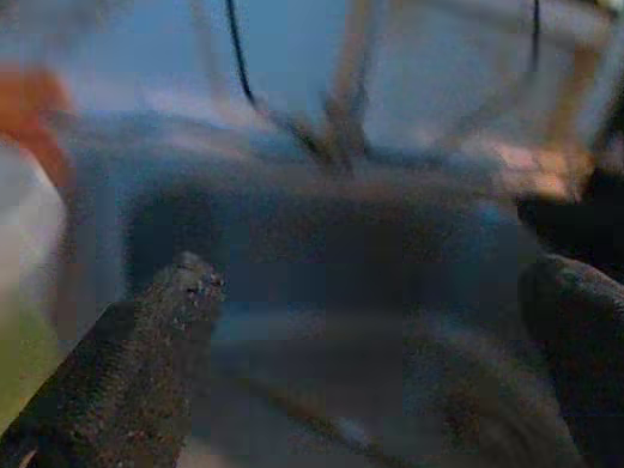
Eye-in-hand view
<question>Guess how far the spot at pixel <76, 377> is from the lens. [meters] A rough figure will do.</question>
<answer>Around 0.06m.</answer>
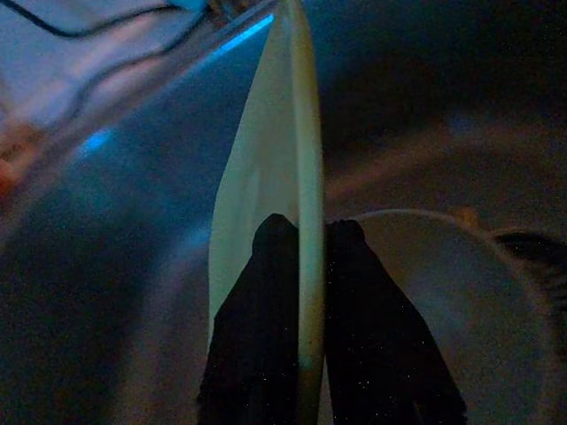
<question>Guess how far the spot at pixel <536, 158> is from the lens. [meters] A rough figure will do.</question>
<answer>Around 0.26m.</answer>
